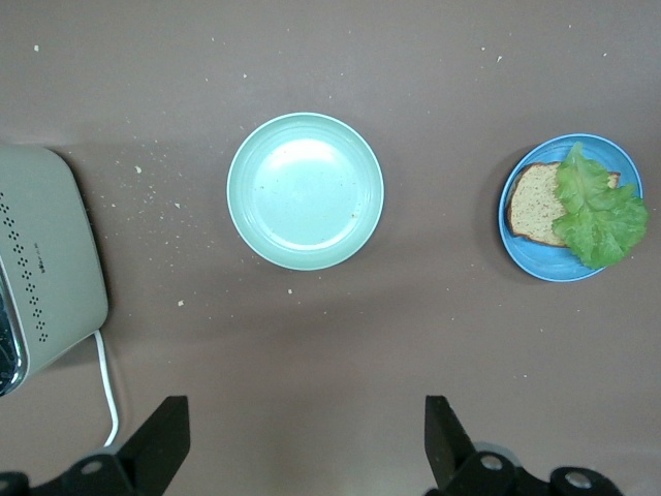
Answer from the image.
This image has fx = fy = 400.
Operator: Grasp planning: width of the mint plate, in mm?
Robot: 201
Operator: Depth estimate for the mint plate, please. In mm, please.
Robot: 524
